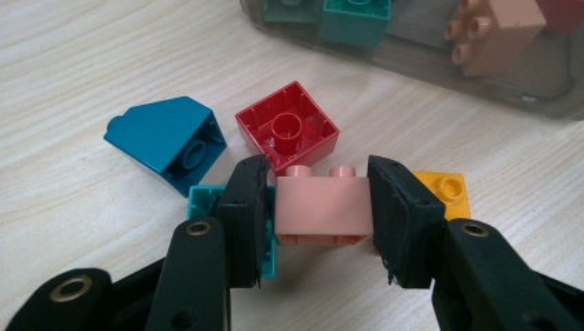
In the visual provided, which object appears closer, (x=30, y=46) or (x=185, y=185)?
(x=185, y=185)

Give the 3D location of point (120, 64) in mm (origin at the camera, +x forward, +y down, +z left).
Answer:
(166, -57, 96)

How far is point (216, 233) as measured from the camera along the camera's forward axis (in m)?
0.07

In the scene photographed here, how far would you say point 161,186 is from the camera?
0.14 metres

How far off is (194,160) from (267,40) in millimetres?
87

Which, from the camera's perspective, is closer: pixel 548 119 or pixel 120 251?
pixel 120 251

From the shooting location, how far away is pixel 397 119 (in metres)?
0.15

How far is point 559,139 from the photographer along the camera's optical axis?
146 millimetres

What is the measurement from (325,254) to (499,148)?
10.0cm

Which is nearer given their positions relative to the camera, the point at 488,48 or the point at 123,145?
the point at 123,145

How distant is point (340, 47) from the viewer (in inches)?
6.28

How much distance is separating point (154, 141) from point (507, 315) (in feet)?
0.37

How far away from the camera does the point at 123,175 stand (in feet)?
0.46

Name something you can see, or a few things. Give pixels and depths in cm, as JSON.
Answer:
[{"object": "pink two-stud brick", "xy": [324, 215], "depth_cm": 8.4}, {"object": "orange brick", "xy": [449, 193], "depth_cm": 11.6}, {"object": "red brick", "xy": [288, 131], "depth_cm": 13.3}, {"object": "blue sloped brick", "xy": [165, 142], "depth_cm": 11.1}, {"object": "teal brick", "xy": [201, 200], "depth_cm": 9.6}]

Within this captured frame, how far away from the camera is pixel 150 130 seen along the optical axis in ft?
0.37

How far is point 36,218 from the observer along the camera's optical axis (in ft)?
0.44

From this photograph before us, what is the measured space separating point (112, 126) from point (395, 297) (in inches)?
5.14

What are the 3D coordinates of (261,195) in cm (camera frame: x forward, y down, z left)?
(8.4, 0.8, 0.9)
